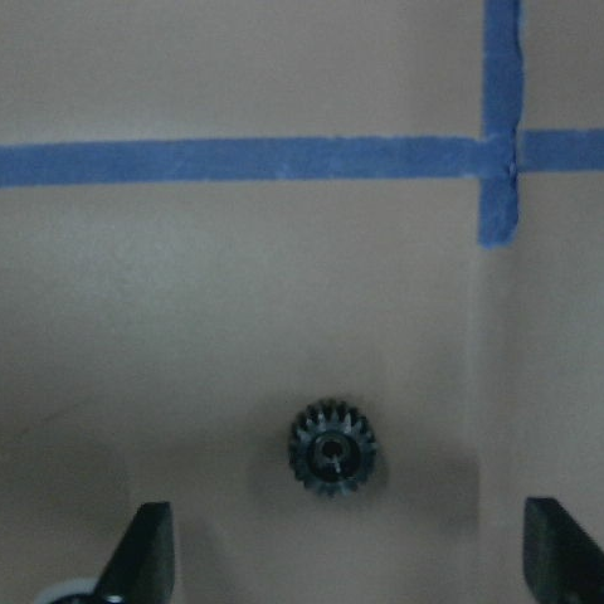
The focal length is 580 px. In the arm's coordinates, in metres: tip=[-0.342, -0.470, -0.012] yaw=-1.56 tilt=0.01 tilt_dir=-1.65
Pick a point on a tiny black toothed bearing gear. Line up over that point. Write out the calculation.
Tiny black toothed bearing gear: pixel (334, 446)
Where the gripper would land: (344, 513)
Error right in the picture ~ -0.003 m
Error up in the picture ~ 0.023 m
Picture right, in the arm's axes = (cos(yaw), sin(yaw)) = (cos(-1.56), sin(-1.56)) = (0.011, -1.000)
Picture up, in the arm's axes = (-sin(yaw), cos(yaw)) = (1.000, 0.011)
Move = error right * picture right + error up * picture up = -0.003 * (0.011, -1.000) + 0.023 * (1.000, 0.011) = (0.023, 0.003) m
Goal = tip + move = (-0.342, -0.470) + (0.023, 0.003) = (-0.319, -0.467) m
Distance to move = sqrt(0.023**2 + 0.003**2) = 0.023 m
Lined up already (within 0.02 m)? 0.023 >= 0.02, so no
